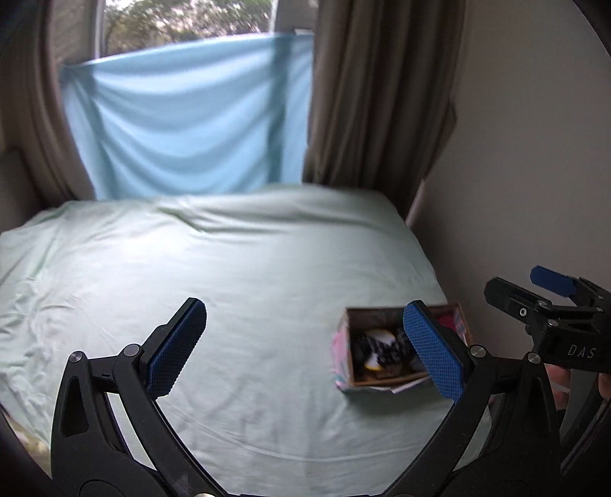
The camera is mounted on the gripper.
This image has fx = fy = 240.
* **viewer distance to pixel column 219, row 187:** 0.943 meters
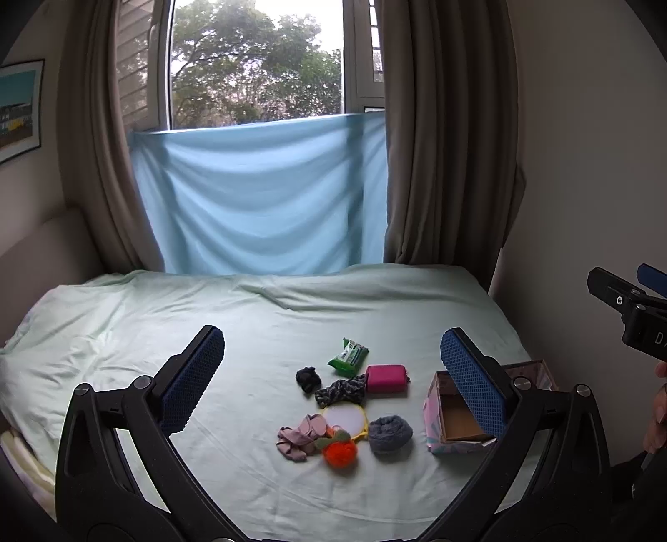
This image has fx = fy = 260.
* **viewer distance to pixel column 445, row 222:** 0.906 meters
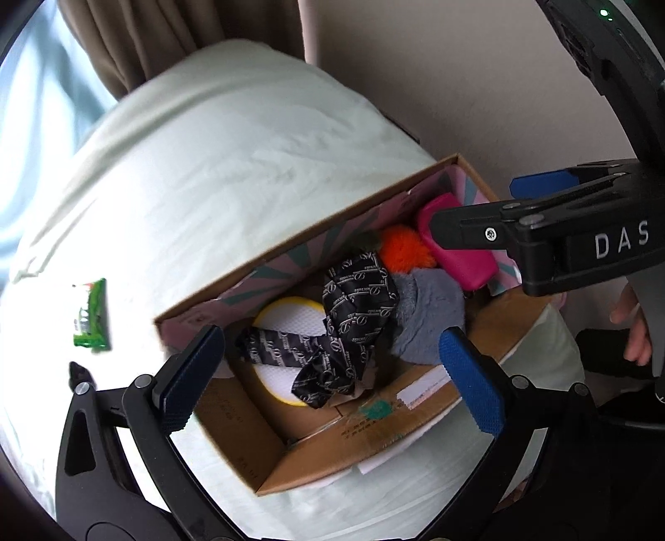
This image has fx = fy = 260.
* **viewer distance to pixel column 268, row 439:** 0.197 meters
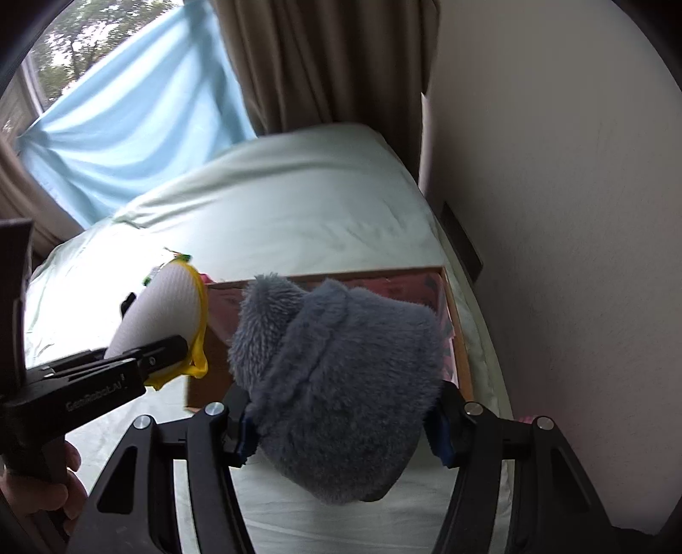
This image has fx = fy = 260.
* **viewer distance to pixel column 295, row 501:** 0.228 meters
